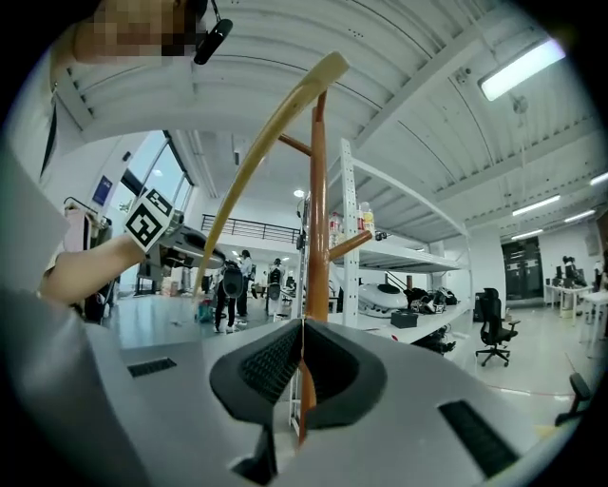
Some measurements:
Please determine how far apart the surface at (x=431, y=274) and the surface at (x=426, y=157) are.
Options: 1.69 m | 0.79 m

1.69 m

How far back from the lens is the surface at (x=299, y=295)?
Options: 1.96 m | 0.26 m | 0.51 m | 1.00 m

1.00 m

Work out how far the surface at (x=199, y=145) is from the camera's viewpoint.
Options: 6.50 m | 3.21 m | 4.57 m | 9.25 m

3.21 m

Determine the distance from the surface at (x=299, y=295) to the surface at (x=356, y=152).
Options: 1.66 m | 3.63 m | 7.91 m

1.66 m

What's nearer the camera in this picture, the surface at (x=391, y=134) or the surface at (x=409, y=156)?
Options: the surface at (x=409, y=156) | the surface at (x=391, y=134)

the surface at (x=391, y=134)

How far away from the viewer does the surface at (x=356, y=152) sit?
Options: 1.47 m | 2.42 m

1.47 m

